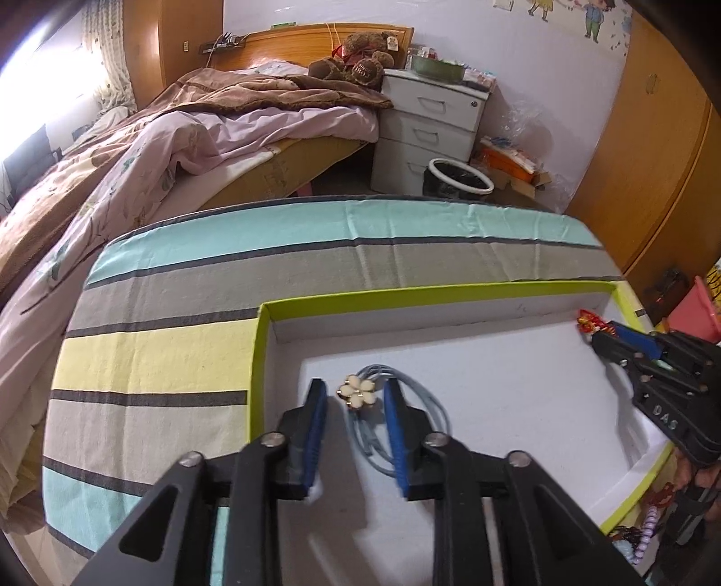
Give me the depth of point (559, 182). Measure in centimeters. 106.1cm
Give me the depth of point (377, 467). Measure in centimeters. 11.2cm
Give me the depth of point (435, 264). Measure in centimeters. 19.2cm
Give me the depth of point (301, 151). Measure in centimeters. 67.7cm
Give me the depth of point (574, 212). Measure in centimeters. 102.6cm
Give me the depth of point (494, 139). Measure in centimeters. 103.3cm
